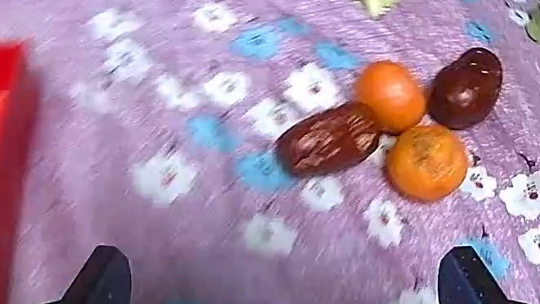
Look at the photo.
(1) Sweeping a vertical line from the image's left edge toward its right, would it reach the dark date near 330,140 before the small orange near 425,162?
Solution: yes
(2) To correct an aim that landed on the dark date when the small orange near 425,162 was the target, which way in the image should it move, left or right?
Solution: right
